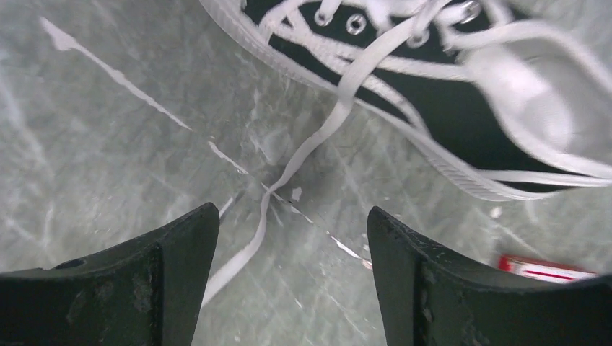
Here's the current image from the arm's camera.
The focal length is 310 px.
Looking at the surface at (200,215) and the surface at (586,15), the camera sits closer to the surface at (200,215).
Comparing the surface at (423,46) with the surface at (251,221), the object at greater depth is the surface at (251,221).
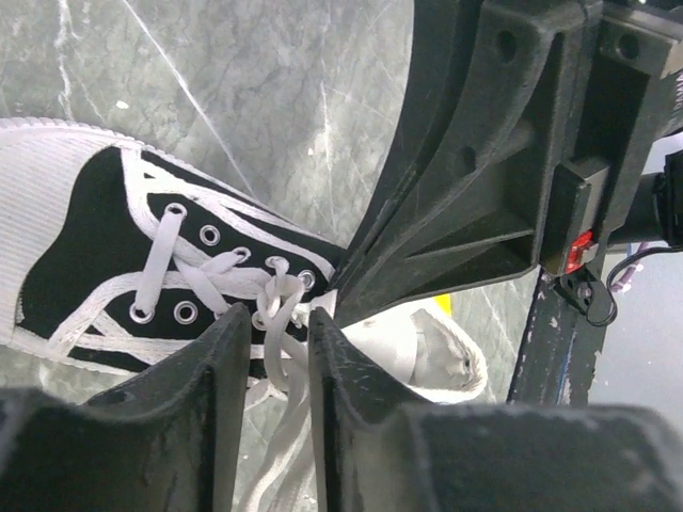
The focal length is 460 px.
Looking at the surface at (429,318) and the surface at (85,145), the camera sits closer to the surface at (85,145).
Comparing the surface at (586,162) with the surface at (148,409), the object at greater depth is the surface at (586,162).
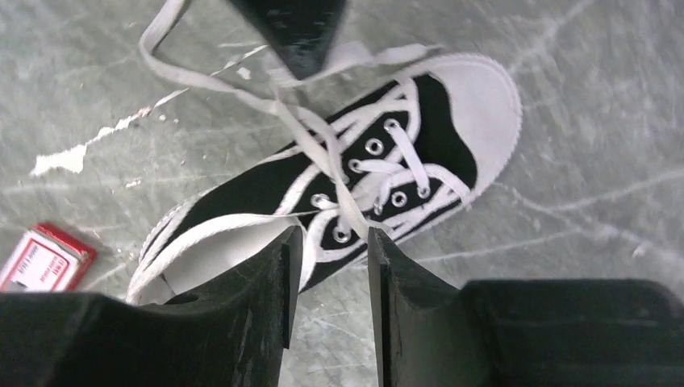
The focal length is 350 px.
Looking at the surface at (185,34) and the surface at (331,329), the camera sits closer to the surface at (185,34).
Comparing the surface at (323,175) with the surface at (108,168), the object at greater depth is the surface at (108,168).
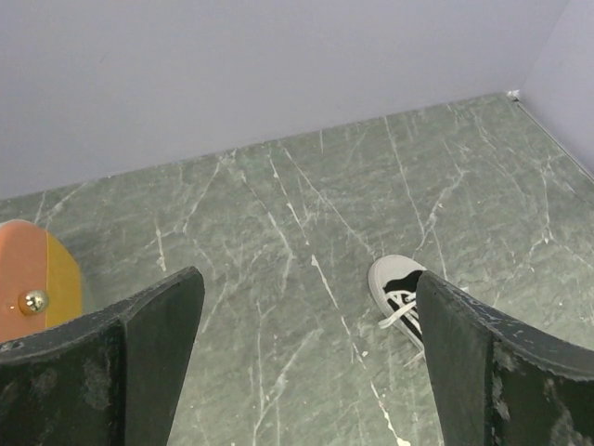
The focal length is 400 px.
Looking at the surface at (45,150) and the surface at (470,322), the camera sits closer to the surface at (470,322).
